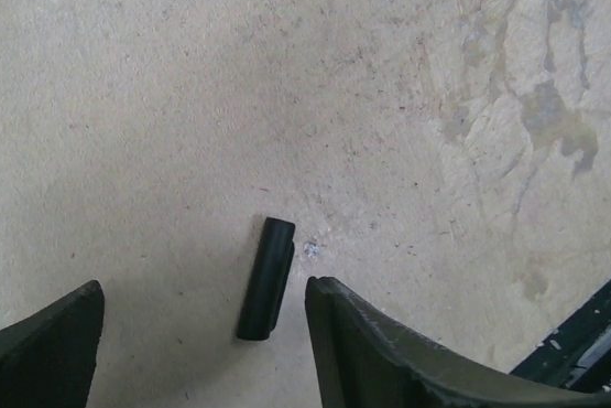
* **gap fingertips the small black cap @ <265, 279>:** 2.4 cm.
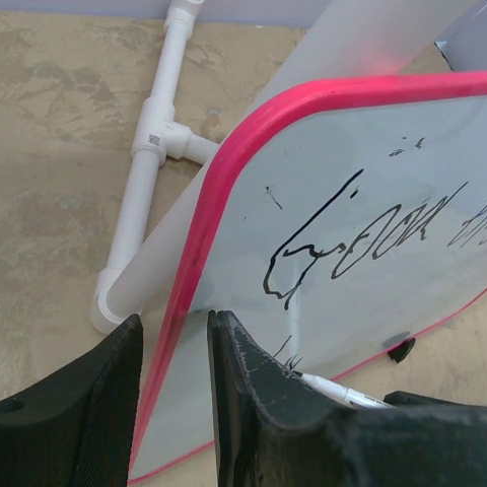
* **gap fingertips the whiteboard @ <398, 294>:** 17.3 cm.
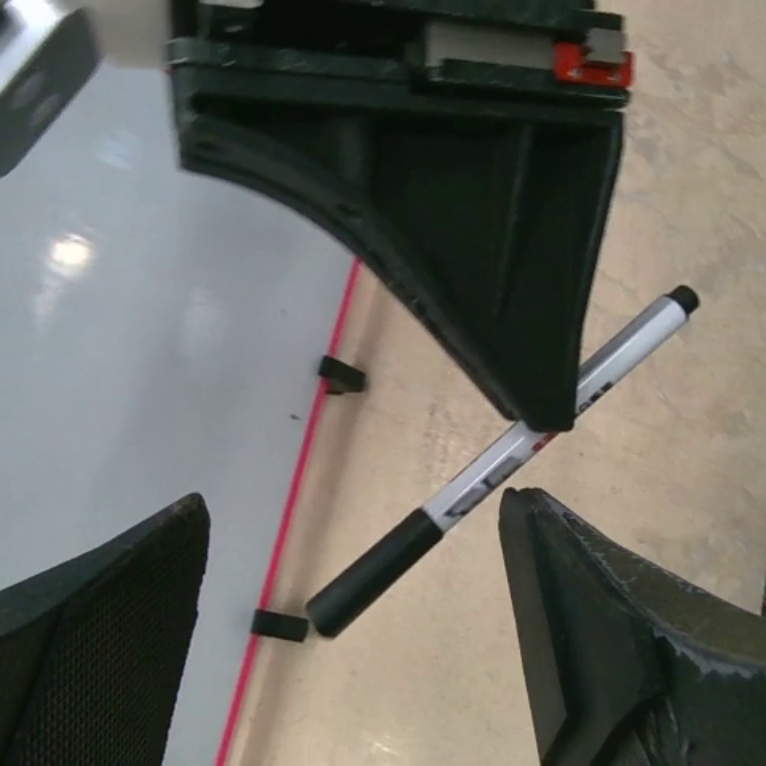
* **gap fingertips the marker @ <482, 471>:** 4.7 cm.
